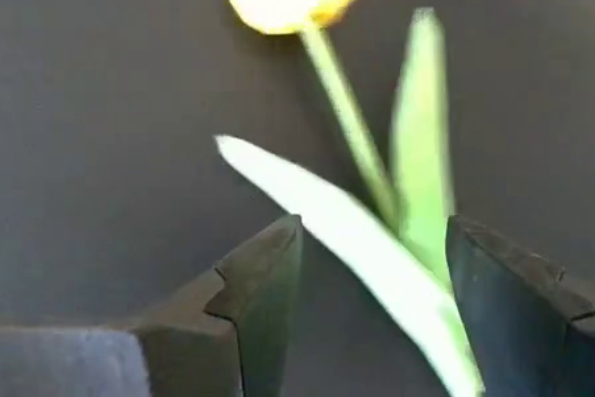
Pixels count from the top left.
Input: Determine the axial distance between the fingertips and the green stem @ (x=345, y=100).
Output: Close to 0.041 metres.
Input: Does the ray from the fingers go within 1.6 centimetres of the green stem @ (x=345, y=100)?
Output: no
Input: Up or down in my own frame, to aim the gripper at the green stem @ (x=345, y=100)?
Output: Move up.
